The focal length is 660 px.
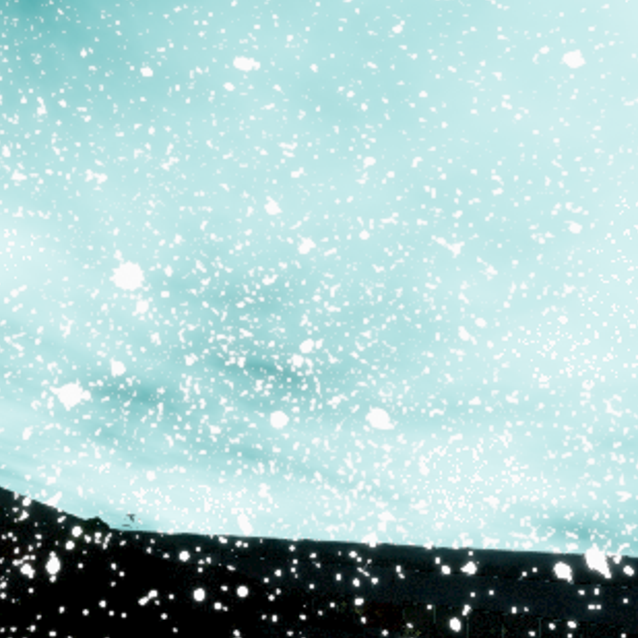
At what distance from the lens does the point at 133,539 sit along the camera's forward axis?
45073mm

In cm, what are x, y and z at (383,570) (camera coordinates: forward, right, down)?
(3423, 248, 1115)

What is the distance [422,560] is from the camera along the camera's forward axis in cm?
3335

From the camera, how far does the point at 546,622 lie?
97.9 feet

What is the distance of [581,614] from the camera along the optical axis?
1147 inches

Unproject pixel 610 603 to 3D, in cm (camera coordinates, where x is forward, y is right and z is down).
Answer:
(2873, 1032, 999)

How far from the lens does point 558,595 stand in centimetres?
2983

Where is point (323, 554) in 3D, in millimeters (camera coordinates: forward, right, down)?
(36433, -294, 11278)

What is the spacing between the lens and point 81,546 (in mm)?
30673

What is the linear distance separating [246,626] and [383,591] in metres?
6.95

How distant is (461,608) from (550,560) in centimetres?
439

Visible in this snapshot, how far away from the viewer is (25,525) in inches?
1659

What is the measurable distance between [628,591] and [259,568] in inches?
713

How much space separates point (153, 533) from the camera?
44196 mm

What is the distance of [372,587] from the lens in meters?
34.2
